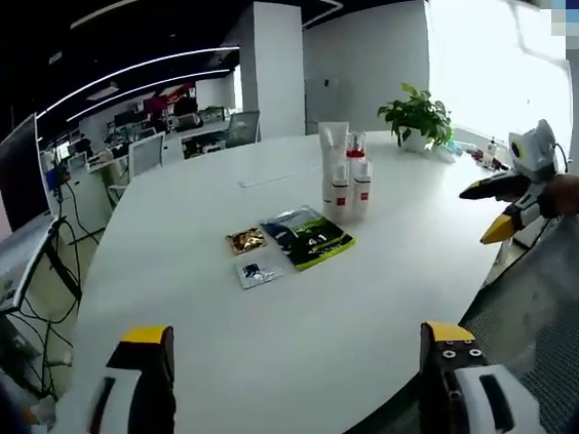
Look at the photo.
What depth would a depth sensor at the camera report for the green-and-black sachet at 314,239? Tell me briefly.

I'd estimate 1.2 feet.

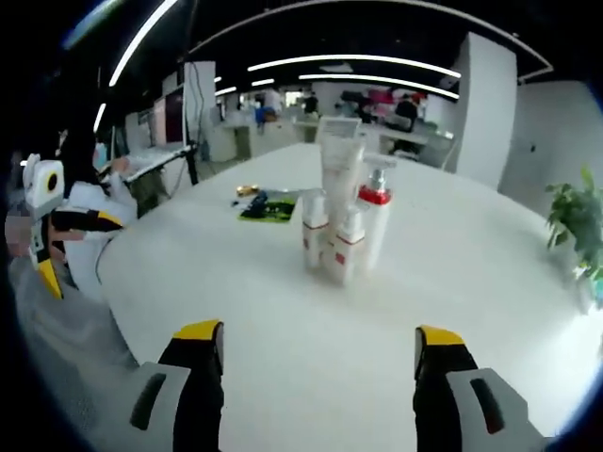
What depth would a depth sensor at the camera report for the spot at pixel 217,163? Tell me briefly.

I'd estimate 10.7 feet.

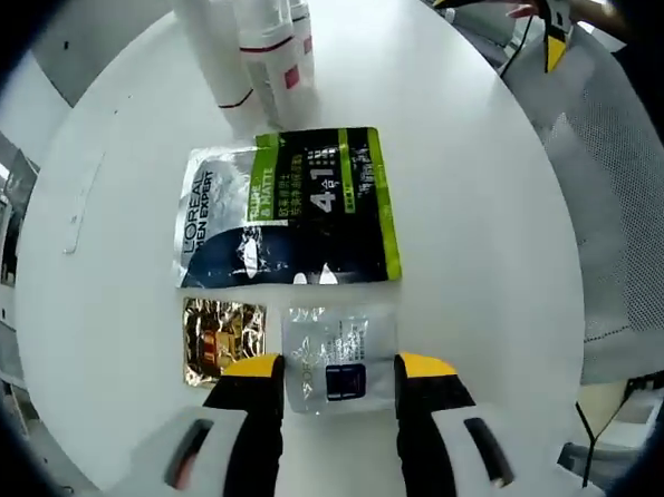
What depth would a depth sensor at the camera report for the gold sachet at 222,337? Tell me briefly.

I'd estimate 0.4 feet.

